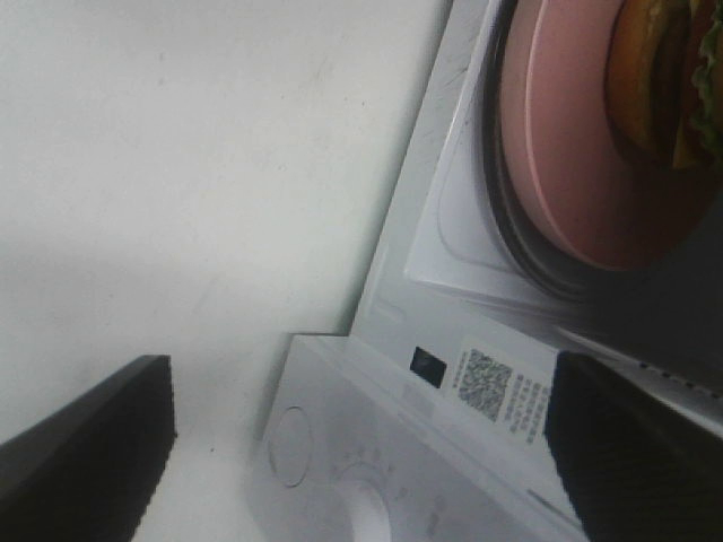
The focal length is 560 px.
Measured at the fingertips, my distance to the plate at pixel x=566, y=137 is 24cm.
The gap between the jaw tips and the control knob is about 12cm.
